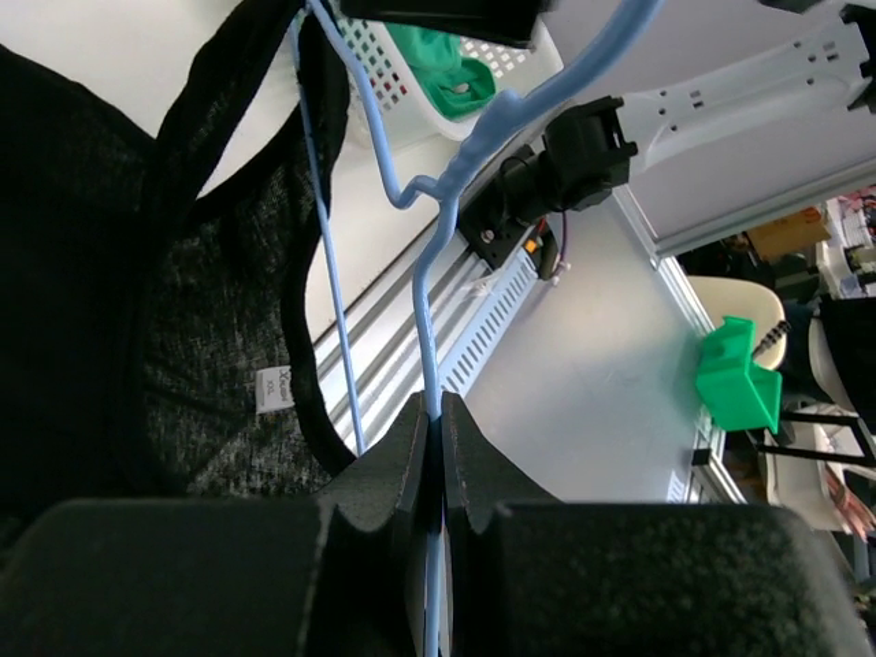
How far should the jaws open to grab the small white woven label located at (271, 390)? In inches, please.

around 1 in

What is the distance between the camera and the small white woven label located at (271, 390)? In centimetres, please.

around 36 cm

